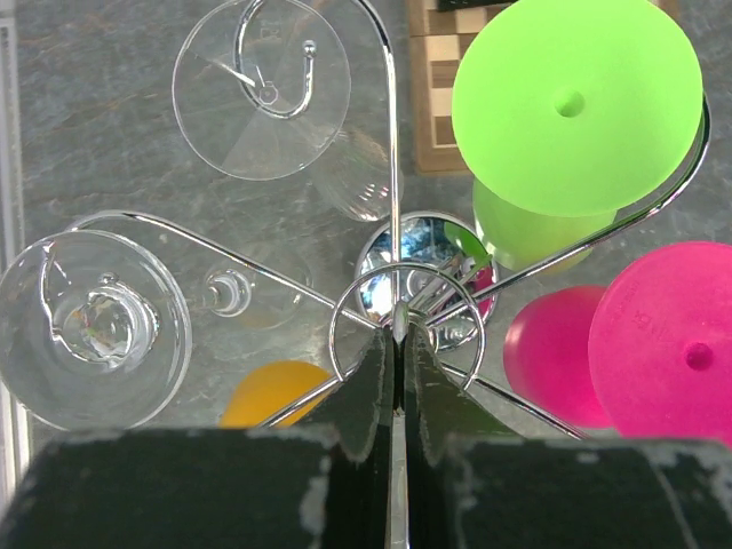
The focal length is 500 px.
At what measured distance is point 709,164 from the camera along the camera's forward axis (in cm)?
51.2

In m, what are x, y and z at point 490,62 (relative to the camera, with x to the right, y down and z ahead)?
(0.042, -0.071, 0.163)

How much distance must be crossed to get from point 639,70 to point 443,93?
0.39 m

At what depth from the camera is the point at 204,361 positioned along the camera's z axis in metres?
0.54

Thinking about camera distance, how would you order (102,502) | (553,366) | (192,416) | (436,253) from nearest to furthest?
1. (102,502)
2. (553,366)
3. (436,253)
4. (192,416)

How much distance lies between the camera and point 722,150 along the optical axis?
512 mm

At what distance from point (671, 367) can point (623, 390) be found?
0.058ft

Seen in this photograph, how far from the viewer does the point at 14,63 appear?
57.3 centimetres

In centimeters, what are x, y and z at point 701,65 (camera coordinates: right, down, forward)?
(37.5, -23.4, 51.9)

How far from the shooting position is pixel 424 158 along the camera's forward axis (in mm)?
511

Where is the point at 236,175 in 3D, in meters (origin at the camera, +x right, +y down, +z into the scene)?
(-0.138, -0.106, 0.545)

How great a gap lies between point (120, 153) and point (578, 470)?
613 millimetres

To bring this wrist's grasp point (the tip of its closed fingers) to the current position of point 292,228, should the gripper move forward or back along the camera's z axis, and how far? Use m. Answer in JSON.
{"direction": "forward", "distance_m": 0.391}

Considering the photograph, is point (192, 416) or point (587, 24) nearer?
point (587, 24)

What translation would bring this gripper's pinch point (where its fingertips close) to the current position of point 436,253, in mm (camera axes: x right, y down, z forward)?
(62, -41, 355)

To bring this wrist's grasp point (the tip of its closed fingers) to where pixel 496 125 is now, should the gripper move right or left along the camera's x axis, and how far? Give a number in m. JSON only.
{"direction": "right", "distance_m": 0.032}

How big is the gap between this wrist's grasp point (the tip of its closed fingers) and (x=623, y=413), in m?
0.08

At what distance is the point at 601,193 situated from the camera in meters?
0.15

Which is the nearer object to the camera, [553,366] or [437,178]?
[553,366]

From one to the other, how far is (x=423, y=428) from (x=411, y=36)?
52.3 cm

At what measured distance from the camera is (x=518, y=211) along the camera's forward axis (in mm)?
160

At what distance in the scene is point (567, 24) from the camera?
15.6cm

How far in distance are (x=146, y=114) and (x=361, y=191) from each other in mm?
250

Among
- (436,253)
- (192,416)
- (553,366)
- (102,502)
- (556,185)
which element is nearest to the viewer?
(102,502)

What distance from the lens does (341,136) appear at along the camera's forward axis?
21.15 inches

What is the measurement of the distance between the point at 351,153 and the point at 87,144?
11.32 inches
